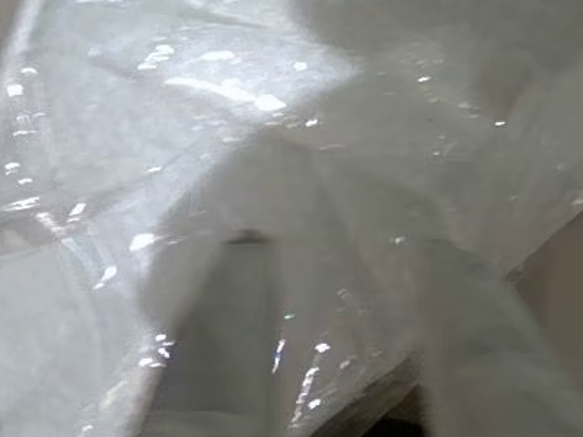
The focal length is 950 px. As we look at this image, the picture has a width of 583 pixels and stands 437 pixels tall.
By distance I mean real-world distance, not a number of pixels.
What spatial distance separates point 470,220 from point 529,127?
19 millimetres

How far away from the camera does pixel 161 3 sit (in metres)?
0.170

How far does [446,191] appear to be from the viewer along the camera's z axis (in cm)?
17.0

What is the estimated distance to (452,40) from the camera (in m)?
0.166

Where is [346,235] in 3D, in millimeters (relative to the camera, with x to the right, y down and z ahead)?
(10, 3, 174)

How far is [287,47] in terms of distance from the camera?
0.171 meters

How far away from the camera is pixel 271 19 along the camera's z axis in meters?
0.170

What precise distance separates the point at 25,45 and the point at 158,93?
0.084 ft

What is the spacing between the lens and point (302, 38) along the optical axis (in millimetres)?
170

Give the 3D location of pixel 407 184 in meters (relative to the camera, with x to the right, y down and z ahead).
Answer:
(0.020, -0.006, 0.170)

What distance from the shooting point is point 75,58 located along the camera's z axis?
17.2cm

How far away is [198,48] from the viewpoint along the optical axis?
172 mm

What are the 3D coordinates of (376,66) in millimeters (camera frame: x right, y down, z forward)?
(15, -26, 170)

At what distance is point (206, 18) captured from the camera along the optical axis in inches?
6.71

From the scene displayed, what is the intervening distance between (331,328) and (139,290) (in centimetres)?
3.8

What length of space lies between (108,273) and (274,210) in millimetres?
35
